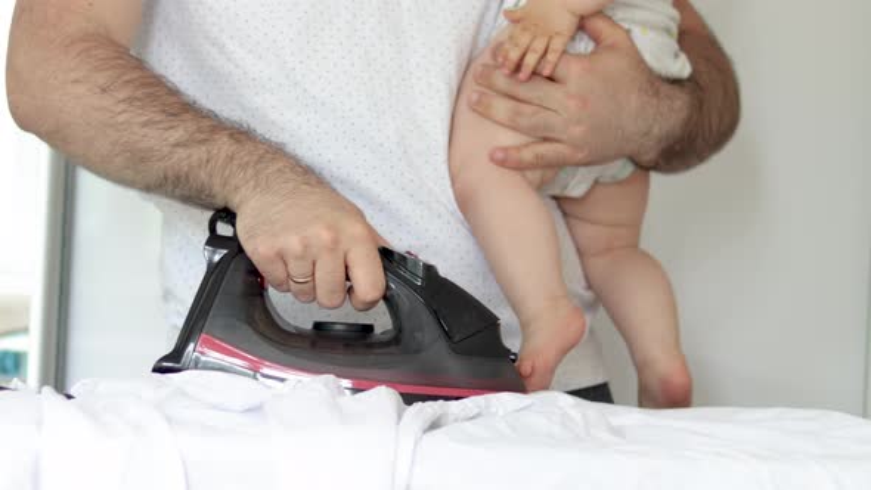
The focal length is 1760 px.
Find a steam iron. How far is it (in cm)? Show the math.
Location: (346, 350)
Edge pixels: (189, 315), (511, 353)
Size in pixels = sqrt((511 - 189)^2 + (353 - 315)^2) = 324 px
True size ≈ 25.5 cm
Depth = focal length * true size / size in pixels = 1760 * 25.5 / 324 = 138.5 cm
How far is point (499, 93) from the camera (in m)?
1.69
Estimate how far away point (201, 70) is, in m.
1.66
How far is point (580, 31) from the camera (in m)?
1.75
